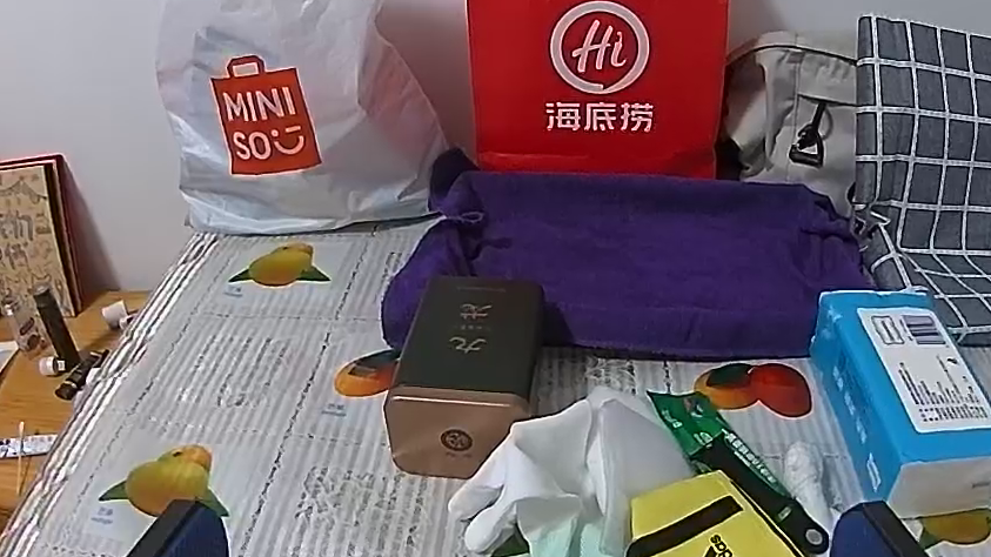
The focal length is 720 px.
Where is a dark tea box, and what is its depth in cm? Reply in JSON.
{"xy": [468, 378], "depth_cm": 39.7}
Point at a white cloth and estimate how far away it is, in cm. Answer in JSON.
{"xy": [570, 467], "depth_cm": 36.8}
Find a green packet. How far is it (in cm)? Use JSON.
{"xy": [691, 425], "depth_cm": 42.4}
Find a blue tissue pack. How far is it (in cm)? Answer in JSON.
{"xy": [909, 402], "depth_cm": 38.1}
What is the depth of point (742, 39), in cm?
70.5
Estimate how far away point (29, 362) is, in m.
0.740
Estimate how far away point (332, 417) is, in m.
0.457
